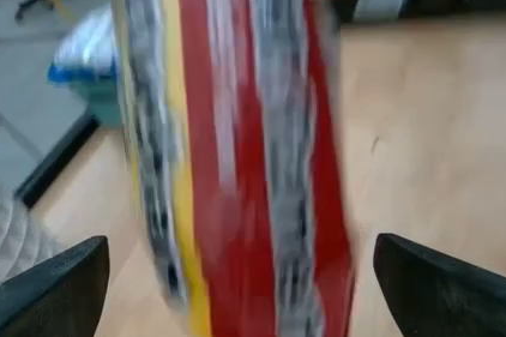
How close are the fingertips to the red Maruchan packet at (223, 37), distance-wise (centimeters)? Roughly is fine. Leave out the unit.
6

